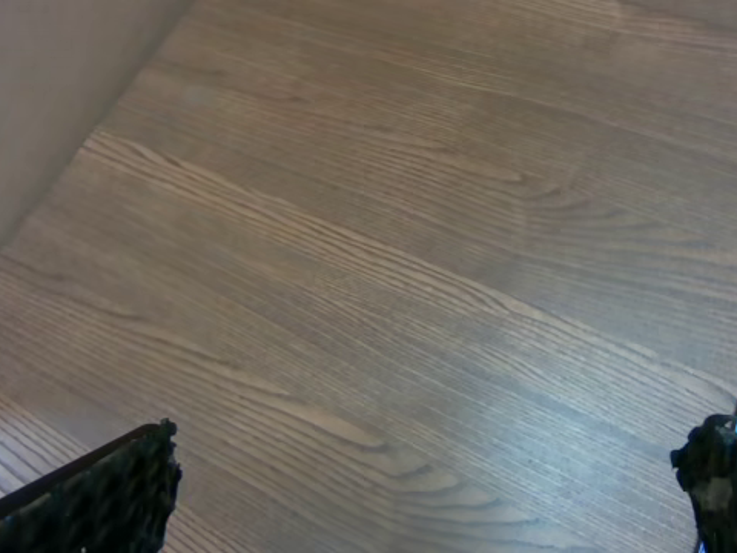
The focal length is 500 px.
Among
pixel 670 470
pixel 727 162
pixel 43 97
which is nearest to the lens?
pixel 670 470

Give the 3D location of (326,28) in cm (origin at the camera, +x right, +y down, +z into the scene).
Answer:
(-4.9, -29.6, 60.1)

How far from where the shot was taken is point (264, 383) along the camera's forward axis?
46.1 centimetres

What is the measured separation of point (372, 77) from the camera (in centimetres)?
56.2

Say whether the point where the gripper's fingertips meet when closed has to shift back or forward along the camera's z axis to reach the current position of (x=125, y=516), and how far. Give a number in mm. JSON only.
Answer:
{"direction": "back", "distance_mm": 19}

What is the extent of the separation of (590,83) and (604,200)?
5.54 inches

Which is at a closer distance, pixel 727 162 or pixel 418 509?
pixel 418 509

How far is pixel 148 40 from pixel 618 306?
2.009ft

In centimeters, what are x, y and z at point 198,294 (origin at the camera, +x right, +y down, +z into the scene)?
(-16.4, 1.7, 50.5)

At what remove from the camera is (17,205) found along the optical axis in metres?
0.57

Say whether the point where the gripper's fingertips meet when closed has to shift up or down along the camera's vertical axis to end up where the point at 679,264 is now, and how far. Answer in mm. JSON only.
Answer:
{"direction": "up", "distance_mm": 44}

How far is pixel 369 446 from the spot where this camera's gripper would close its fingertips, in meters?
0.35

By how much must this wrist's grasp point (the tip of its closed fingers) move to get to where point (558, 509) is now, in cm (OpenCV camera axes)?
(14.2, 15.0, 28.4)

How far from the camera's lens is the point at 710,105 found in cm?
47.5

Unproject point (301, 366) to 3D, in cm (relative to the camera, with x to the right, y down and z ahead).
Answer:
(-5.9, 8.1, 46.0)

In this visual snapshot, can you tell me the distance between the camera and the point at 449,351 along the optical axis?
0.44m

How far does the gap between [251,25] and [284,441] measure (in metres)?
0.49

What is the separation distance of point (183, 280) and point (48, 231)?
0.577 feet

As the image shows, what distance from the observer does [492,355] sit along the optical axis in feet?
1.41

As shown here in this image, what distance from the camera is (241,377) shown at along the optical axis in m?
0.47

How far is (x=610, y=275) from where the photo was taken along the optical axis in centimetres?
43.4

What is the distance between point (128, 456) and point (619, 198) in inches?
18.93

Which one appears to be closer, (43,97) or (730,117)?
(730,117)

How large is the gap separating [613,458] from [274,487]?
0.28 metres

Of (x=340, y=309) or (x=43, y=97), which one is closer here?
(x=340, y=309)

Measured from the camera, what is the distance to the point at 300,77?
0.58 m

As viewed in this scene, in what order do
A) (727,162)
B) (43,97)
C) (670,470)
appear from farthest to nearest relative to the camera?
(43,97) → (727,162) → (670,470)
